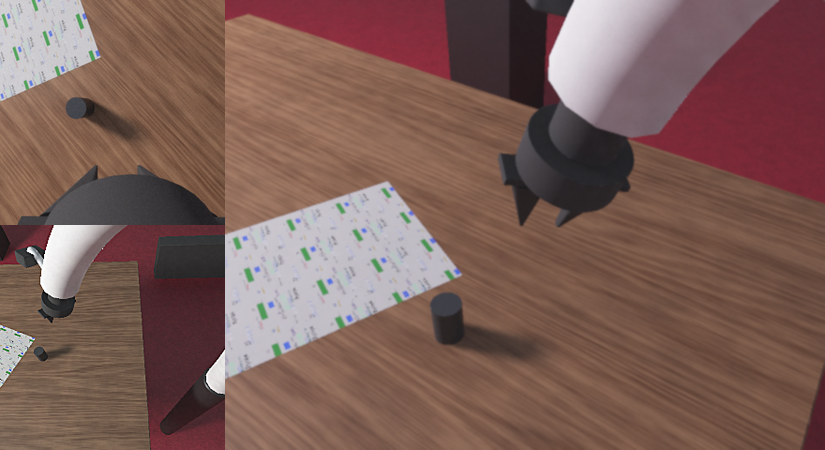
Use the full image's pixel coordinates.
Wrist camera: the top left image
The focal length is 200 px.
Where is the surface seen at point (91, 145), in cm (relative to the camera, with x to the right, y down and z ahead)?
(-3.3, 5.2, 31.1)

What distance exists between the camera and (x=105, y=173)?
0.309 meters

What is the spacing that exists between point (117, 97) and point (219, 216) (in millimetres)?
212

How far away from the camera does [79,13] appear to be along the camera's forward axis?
0.307m

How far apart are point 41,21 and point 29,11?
0.030 meters

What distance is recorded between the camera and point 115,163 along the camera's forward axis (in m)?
0.306

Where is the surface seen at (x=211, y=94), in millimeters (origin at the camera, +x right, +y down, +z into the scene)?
(130, -23, 280)

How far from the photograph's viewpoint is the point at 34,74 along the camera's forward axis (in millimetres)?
324

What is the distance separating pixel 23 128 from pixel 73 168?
0.110 meters

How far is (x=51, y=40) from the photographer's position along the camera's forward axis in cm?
31.7

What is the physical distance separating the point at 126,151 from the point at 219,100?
0.142 m

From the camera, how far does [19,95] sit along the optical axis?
0.331 metres

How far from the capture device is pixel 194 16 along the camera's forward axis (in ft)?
0.918

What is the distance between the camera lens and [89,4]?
0.304m
